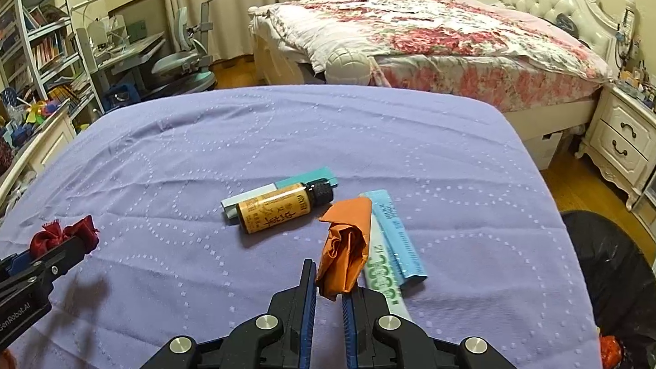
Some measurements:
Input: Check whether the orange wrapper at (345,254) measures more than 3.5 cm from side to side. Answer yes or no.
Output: no
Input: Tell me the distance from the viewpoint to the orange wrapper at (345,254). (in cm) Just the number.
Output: 10.3
